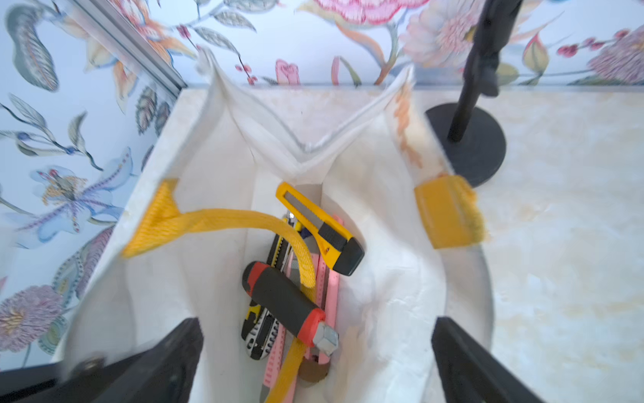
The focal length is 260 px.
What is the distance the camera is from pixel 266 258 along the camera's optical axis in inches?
13.51

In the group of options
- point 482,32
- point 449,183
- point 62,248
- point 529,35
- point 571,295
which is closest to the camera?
point 449,183

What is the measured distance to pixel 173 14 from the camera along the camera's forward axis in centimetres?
38.9

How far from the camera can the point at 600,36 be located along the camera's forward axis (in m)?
0.274

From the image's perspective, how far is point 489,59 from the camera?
195 mm

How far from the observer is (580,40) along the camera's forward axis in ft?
0.928

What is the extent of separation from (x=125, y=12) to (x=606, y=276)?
0.710 metres

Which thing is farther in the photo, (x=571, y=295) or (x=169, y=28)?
(x=169, y=28)

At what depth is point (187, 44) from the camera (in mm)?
439

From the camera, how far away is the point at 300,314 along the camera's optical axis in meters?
0.218

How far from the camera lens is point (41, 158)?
0.372 metres

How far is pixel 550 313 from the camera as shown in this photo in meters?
0.254

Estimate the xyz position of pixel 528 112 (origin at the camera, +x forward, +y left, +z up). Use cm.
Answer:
(32.1, -25.6, 10.4)

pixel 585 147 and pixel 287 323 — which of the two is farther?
pixel 585 147

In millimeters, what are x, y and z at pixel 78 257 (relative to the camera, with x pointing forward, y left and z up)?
(438, 420, -90)

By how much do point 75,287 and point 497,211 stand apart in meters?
0.652

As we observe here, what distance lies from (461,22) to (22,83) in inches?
22.73

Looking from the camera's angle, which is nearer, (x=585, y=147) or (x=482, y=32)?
(x=482, y=32)

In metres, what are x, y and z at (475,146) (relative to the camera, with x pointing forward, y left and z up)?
(0.307, -0.182, 0.062)

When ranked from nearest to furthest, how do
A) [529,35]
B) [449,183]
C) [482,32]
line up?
[449,183], [482,32], [529,35]

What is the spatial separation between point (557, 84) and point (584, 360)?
0.298m

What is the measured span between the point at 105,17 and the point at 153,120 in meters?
0.170

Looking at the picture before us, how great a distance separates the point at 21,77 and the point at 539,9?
2.110 ft
